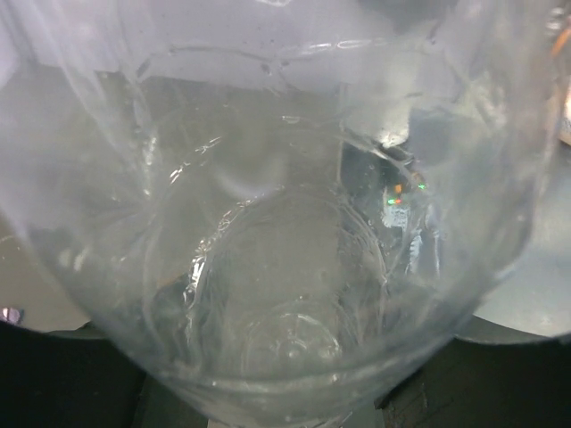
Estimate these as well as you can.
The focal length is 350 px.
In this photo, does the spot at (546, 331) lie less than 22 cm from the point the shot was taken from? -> no
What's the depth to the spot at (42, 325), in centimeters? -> The camera is 45.4 cm from the spot at (42, 325).
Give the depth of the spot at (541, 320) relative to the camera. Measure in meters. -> It's about 0.465 m away.
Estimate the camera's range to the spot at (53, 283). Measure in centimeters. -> Around 48.3 cm.
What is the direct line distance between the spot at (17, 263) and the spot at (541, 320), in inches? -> ~28.9 in
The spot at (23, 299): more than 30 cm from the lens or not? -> yes
